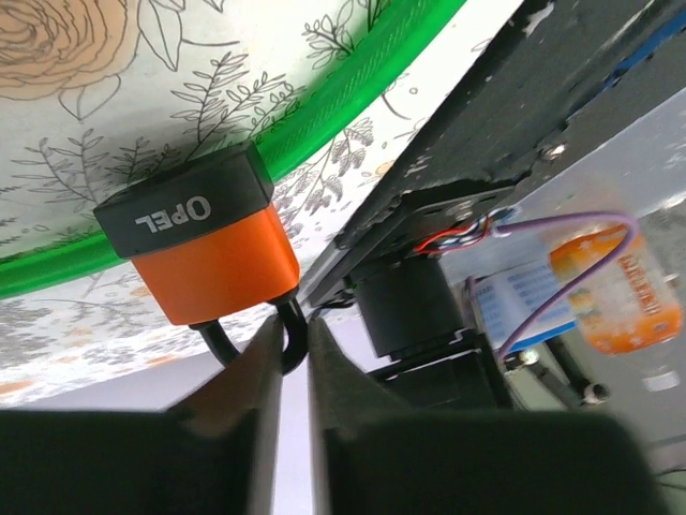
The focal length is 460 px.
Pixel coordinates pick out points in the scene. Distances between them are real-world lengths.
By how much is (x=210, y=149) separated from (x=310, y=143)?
0.03 m

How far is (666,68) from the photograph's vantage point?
0.604 feet

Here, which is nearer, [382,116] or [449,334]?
[382,116]

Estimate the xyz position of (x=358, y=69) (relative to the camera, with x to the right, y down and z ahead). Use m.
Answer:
(0.003, -0.045, 0.110)

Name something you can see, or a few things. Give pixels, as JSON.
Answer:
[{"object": "green cable", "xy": [6, 284]}]

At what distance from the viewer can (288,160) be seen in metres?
0.13

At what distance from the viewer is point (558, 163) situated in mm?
256

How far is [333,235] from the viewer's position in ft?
0.83

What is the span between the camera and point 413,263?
11.88 inches

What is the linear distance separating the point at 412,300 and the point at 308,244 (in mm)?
82

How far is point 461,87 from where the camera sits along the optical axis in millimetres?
154

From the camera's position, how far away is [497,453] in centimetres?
3.4

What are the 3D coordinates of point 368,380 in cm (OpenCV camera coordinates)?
(0.5, 2.4, 9.2)

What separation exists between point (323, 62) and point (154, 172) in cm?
5.7

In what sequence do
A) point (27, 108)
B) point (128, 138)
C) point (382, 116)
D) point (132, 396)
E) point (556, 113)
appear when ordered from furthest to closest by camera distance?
point (132, 396), point (556, 113), point (382, 116), point (128, 138), point (27, 108)

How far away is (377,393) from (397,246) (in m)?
0.21

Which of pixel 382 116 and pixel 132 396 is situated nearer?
pixel 382 116

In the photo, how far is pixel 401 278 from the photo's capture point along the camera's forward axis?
0.967 feet
